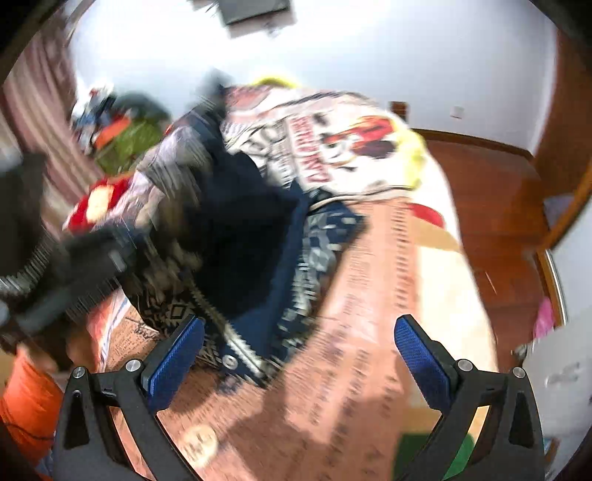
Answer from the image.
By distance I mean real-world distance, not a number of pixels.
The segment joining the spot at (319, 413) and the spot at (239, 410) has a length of 6.6 cm.
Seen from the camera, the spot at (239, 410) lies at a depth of 15.0 cm.
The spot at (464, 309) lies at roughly 19.8 cm from the camera.
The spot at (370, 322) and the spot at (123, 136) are 180.7 cm apart.
